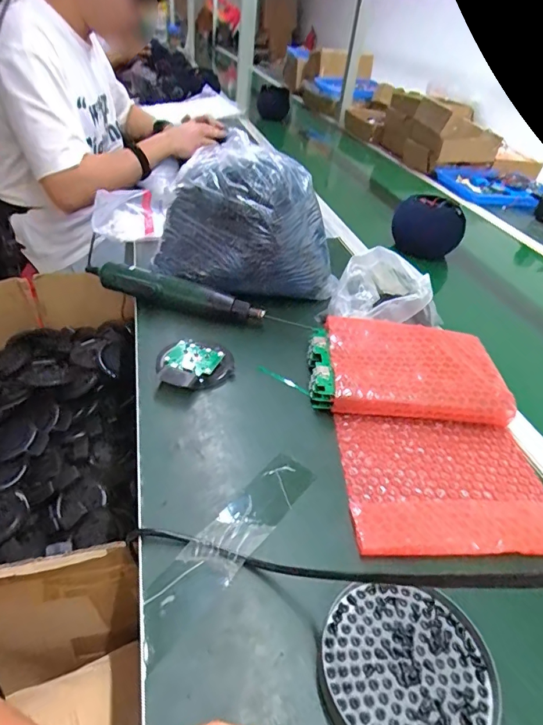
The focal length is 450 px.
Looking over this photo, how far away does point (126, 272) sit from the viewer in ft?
2.037

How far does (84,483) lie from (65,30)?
3.911 feet

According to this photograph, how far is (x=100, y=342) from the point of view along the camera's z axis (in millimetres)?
897

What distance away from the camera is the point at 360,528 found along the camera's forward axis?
0.377 meters

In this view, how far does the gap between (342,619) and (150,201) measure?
2.535 ft

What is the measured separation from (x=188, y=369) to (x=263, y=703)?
319 mm

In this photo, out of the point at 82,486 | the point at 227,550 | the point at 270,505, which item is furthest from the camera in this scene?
the point at 82,486

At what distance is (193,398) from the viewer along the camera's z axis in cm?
49.8

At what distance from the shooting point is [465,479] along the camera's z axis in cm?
44.1

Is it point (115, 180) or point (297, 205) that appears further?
point (115, 180)

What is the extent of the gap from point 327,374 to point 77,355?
0.569 m

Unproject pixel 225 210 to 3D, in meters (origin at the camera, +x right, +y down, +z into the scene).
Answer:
(-0.062, -0.205, 0.599)

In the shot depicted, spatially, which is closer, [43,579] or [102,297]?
[43,579]

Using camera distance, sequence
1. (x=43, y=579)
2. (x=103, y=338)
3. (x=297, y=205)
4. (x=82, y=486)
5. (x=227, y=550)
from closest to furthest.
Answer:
(x=227, y=550), (x=43, y=579), (x=297, y=205), (x=82, y=486), (x=103, y=338)

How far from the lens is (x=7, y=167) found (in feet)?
3.285

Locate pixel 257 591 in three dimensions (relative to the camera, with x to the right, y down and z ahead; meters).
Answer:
(-0.010, 0.173, 0.338)

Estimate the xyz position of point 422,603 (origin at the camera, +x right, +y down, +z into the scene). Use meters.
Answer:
(0.112, 0.179, 0.331)

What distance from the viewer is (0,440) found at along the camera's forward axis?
73.7cm

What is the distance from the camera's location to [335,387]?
1.560 ft

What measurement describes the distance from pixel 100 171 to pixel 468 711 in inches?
43.13

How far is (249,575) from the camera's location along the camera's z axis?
0.346m

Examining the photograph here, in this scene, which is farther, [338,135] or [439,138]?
[338,135]

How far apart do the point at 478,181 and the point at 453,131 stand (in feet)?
0.544
